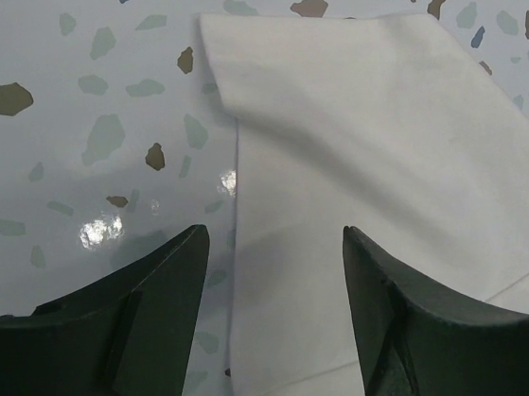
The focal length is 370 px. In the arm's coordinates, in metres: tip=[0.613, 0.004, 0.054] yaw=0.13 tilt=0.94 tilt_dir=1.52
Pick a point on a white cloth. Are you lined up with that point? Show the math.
White cloth: at (376, 129)
Where the gripper would land if lowered straight down: (259, 227)
Offset right in the picture ≈ 0.063 m
Offset up in the picture ≈ 0.052 m
Picture right, in the arm's axes = (cos(yaw), sin(yaw)) = (cos(0.13), sin(0.13)) = (0.992, 0.130)
Picture up, in the arm's axes = (-sin(yaw), cos(yaw)) = (-0.130, 0.992)
Move = offset right · picture right + offset up · picture up = 0.063 · (0.992, 0.130) + 0.052 · (-0.130, 0.992) = (0.056, 0.060) m
Target = tip + move = (0.613, 0.004) + (0.056, 0.060) = (0.669, 0.064) m
Length of the move = √(0.056² + 0.060²) = 0.082 m
Lined up (within 0.02 m)? 0.082 ≥ 0.02, so no
